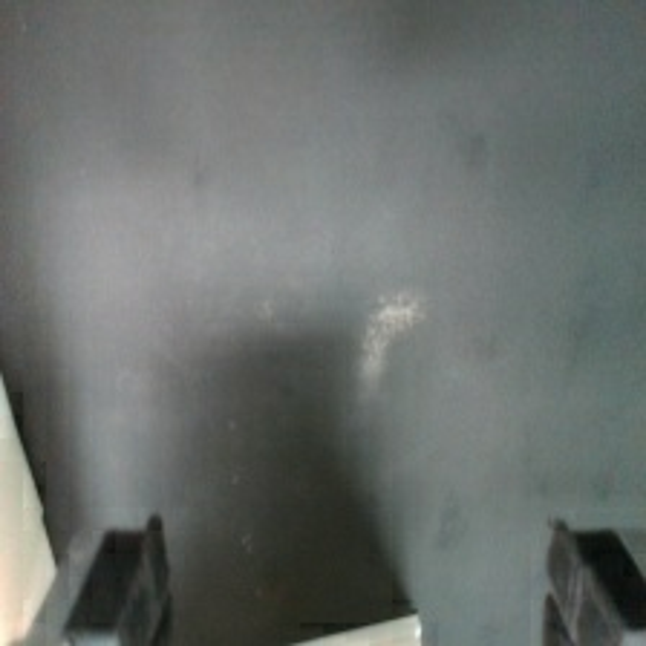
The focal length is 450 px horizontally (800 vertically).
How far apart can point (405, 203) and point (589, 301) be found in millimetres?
65

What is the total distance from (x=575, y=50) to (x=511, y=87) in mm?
16

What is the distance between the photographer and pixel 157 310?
4.54 inches

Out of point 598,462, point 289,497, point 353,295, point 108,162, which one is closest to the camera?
point 108,162

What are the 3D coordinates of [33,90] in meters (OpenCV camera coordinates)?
(-0.061, -0.026, 0.095)

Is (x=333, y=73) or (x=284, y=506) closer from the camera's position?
(x=333, y=73)

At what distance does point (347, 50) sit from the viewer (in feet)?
0.336

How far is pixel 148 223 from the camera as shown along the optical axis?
0.108 meters

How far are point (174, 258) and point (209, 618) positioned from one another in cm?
8.0

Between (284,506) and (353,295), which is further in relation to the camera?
(284,506)

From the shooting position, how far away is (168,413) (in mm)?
126

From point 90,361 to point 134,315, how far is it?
14 mm

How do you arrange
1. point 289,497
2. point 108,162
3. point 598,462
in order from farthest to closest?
point 598,462 → point 289,497 → point 108,162

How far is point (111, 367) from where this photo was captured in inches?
4.66

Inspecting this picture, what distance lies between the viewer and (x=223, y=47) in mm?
98

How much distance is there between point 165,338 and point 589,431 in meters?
0.140

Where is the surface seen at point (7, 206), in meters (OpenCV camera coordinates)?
(-0.071, -0.014, 0.101)

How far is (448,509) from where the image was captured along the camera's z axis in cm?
15.9

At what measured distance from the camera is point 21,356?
0.113m

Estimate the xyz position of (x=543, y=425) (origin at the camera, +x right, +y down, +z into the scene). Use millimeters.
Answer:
(72, 20, 153)

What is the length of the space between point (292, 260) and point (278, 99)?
0.024 metres

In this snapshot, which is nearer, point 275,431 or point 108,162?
point 108,162

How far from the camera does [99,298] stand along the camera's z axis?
0.112 m
